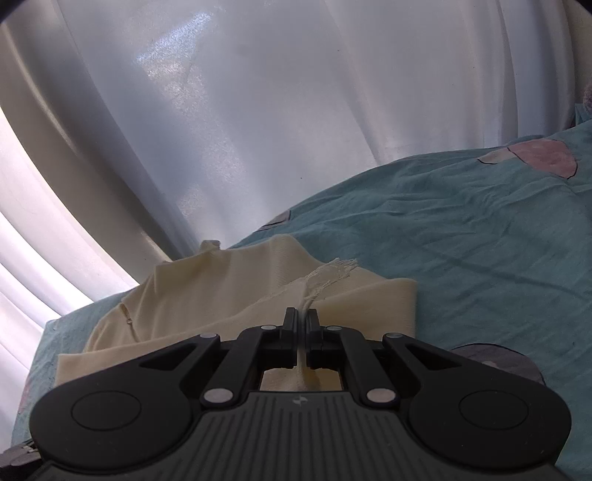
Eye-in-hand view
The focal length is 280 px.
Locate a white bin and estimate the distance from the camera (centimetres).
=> I can't find the white bin in this picture.
Give me the depth of the bed at pixel (463, 259). Round it.
=> 19 cm
Could you estimate how far the spot at (272, 130) is from the camera? Round it.
=> 34 cm
Report the depth value at the spot at (397, 177). Round it.
=> 31 cm
